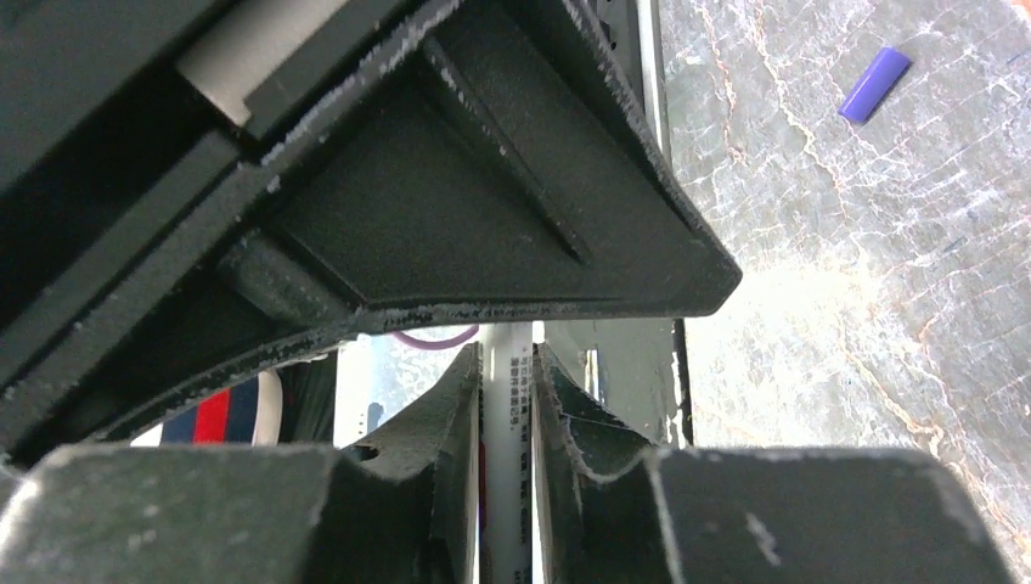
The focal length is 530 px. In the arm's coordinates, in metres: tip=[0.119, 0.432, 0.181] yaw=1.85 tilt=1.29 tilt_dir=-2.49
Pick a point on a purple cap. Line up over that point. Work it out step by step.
Purple cap: at (885, 69)
Where the gripper would land: (788, 376)
Error right in the image ≈ 0.062 m
Error up in the image ≈ 0.129 m
Image right, in the arm's axes = (cos(yaw), sin(yaw)) = (cos(1.85), sin(1.85)) = (-0.276, 0.961)
Image up, in the arm's axes = (-sin(yaw), cos(yaw)) = (-0.961, -0.276)
Move = error right × image right + error up × image up = 0.062 × (-0.276, 0.961) + 0.129 × (-0.961, -0.276) = (-0.141, 0.024) m
Target = tip + move = (0.119, 0.432) + (-0.141, 0.024) = (-0.022, 0.456) m
Distance to move = √((-0.141)² + 0.024²) = 0.143 m
Lined up before moving (within 0.02 m)? 0.143 ≥ 0.02, so no
